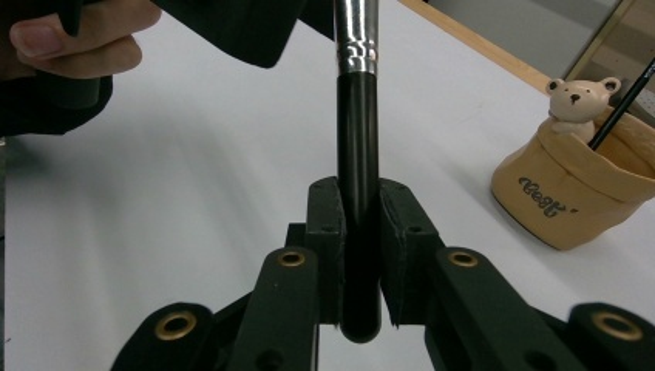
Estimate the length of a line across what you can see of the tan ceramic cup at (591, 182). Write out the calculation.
Real size ≈ 7.5 cm
Opposite edges: (539, 128), (626, 218)
Apparent size = √((626 − 539)² + (218 − 128)²) = 125 px
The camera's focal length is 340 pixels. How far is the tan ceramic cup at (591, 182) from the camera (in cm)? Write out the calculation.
Depth = focal length × real size ÷ apparent size = 340 × 7.5 ÷ 125 = 20.4 cm
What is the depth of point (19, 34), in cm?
14.7
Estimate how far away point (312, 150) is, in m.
0.276
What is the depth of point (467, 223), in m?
0.245
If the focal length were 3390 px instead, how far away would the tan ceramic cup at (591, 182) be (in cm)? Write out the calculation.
Depth = focal length × real size ÷ apparent size = 3390 × 7.5 ÷ 125 = 203.4 cm
